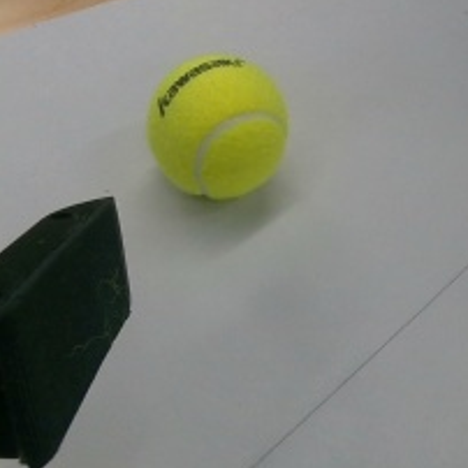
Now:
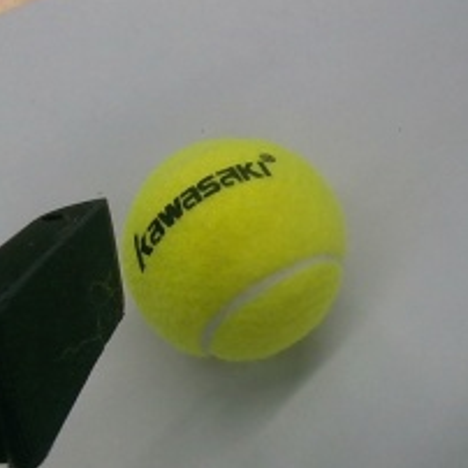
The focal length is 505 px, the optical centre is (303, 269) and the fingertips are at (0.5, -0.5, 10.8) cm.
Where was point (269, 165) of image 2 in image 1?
[241, 63]
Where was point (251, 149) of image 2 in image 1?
[229, 56]
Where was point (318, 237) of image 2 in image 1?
[269, 103]
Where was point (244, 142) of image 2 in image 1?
[224, 54]
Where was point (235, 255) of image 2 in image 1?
[219, 101]
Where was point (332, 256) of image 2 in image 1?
[278, 120]
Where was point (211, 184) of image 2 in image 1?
[207, 66]
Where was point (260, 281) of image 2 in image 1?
[234, 118]
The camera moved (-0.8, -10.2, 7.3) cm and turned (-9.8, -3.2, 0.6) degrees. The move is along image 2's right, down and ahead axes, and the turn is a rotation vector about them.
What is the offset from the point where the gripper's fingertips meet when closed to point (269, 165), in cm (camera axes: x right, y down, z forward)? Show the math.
Same point in image 1: (241, 63)
Lens distortion: small
Without the rotation = (241, 63) rotated by (9.8, 3.2, -0.6) degrees = (262, -44)
Disparity in y = -44 − 165 = -209 px
Pixels from centre = -44 − 269 = -313 px
Depth = (focal length × move down − pixels from centre × move ahead) ÷ disparity = (505 × (-10.2) − (-313) × 7.3) ÷ (-209) = (-5151 − (-2284.9)) ÷ (-209) = -2866.1 ÷ (-209) = 13.7 cm
Right of the camera = (x − centre x) × depth ÷ focal length = (269 − 303) × 13.7 ÷ 505 = -0.9 cm
Down from the camera = (y − centre y) × depth ÷ focal length = (165 − 269) × 13.7 ÷ 505 = -2.8 cm
From the fingertips = (right, down, depth) − fingertips = (-0.9, -2.8, 13.7) − (0.5, -0.5, 10.8) = (-1.4, -2.3, 2.9) cm
Is that point where the fingertips would close? no
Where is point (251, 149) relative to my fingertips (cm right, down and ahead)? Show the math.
Same point in image 1: (229, 56)
Lens distortion: small
Without the rotation = (229, 56) rotated by (9.8, 3.2, -0.6) degrees = (249, -52)
Disparity in y = -52 − 149 = -201 px
Pixels from centre = -52 − 269 = -321 px
Depth = (focal length × move down − pixels from centre × move ahead) ÷ disparity = (505 × (-10.2) − (-321) × 7.3) ÷ (-201) = (-5151 − (-2343.3)) ÷ (-201) = -2807.7 ÷ (-201) = 14.0 cm
Right of the camera = (x − centre x) × depth ÷ focal length = (251 − 303) × 14.0 ÷ 505 = -1.4 cm
Down from the camera = (y − centre y) × depth ÷ focal length = (149 − 269) × 14.0 ÷ 505 = -3.3 cm
From the fingertips = (right, down, depth) − fingertips = (-1.4, -3.3, 14.0) − (0.5, -0.5, 10.8) = (-1.9, -2.8, 3.2) cm
Is that point where the fingertips would close? no
